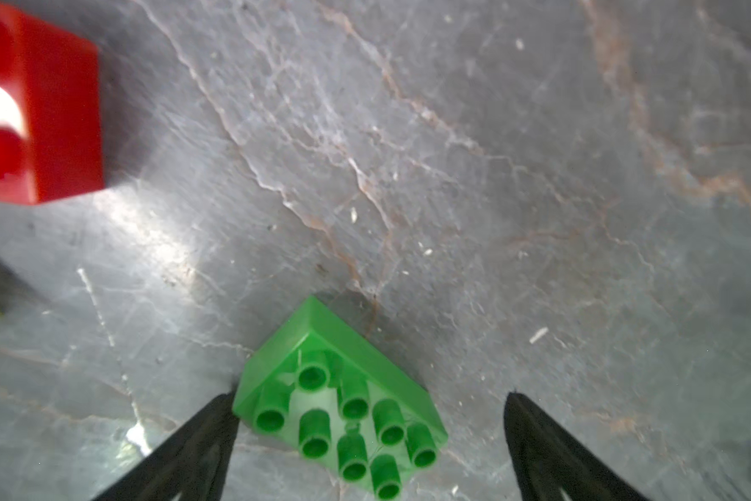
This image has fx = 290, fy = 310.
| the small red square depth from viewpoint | 5.3 cm |
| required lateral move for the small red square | left |
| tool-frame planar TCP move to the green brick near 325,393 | left by 1.4 cm, up by 1.5 cm |
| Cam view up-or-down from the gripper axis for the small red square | up |
